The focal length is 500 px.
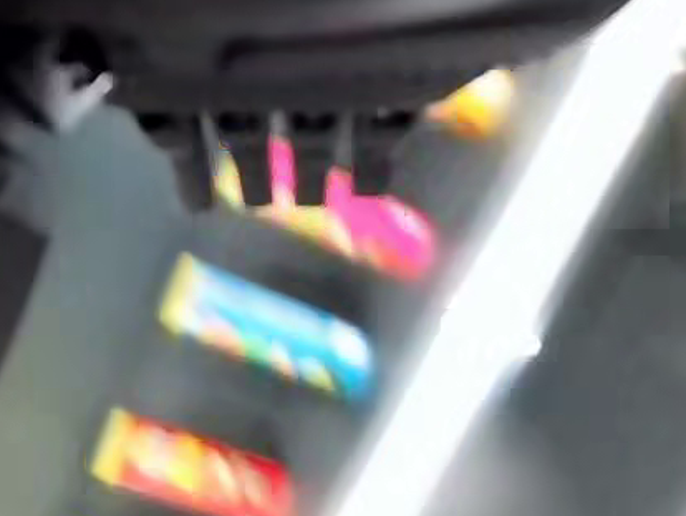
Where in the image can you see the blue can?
(265,329)

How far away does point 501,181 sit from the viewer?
1.374 ft

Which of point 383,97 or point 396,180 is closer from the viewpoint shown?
point 383,97

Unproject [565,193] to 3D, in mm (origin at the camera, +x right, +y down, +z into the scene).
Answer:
(154, -46, 361)

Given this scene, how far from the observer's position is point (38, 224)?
2.95 inches

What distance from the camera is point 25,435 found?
572 millimetres

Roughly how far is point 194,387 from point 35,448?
19.8 centimetres

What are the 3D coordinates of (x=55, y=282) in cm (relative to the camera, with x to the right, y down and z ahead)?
(-31.9, 2.8, 53.1)

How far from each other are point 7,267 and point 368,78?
0.198 ft

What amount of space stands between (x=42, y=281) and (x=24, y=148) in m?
0.542

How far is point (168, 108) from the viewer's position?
0.220 ft

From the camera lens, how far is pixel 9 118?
0.211 feet

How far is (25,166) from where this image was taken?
0.228ft

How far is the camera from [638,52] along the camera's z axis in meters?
0.344

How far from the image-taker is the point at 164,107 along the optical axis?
0.066 meters

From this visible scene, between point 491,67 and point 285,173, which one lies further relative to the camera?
point 285,173

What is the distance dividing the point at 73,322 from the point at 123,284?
0.071m

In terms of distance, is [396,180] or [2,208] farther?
[396,180]
